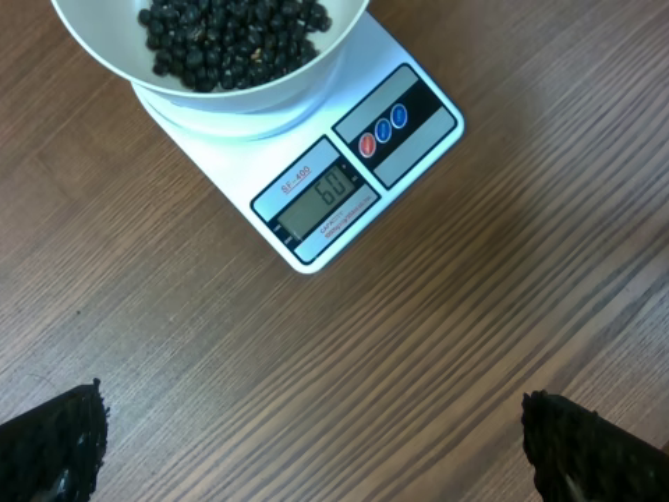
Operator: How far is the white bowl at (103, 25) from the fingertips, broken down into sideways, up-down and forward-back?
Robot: left: 12.0 cm, up: 7.6 cm, forward: 20.1 cm
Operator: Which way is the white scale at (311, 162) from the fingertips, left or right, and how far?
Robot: left: 0.9 cm
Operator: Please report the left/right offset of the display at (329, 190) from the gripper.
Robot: right: 0.3 cm
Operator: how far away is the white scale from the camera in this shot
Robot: ~29.2 cm
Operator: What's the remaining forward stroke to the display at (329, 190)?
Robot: ~21.3 cm
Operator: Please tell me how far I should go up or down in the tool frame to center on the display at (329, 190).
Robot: down: 2.2 cm
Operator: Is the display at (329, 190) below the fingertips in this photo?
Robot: no
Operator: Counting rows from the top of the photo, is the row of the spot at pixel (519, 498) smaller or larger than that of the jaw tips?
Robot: larger
